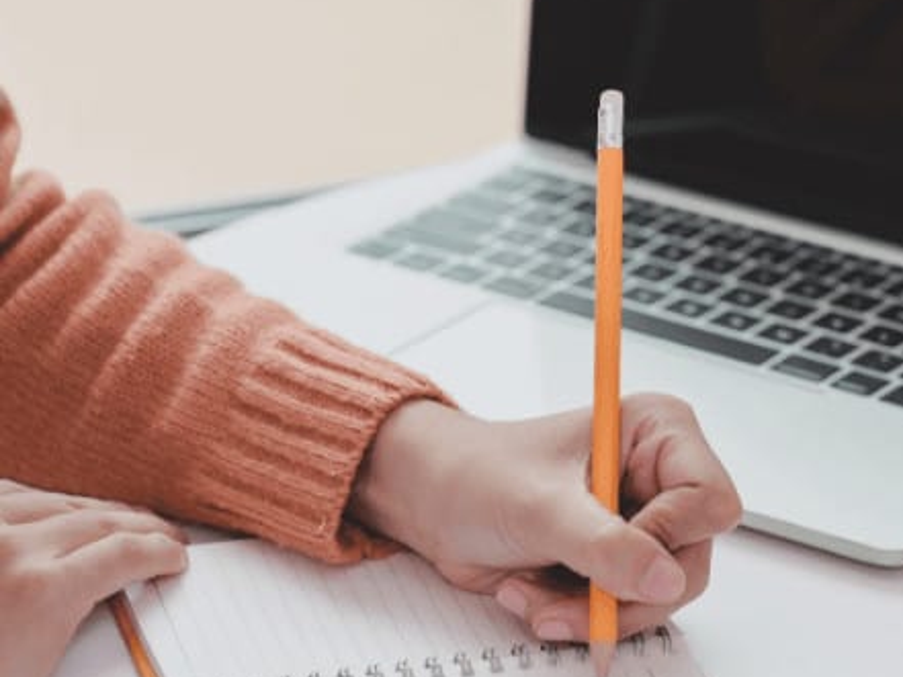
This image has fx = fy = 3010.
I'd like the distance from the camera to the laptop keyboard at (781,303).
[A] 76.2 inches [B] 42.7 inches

B

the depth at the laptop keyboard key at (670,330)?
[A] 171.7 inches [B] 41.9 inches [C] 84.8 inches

B

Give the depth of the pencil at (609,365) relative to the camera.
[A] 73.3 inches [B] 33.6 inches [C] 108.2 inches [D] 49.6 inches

B

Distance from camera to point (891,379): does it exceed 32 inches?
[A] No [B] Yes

B

